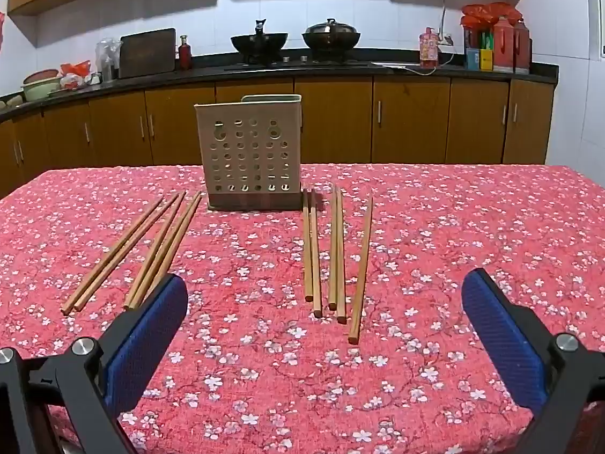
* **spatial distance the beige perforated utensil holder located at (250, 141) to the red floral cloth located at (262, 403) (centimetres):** 30.1
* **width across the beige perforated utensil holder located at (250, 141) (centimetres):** 12.9
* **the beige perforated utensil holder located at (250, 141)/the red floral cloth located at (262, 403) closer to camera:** red floral cloth
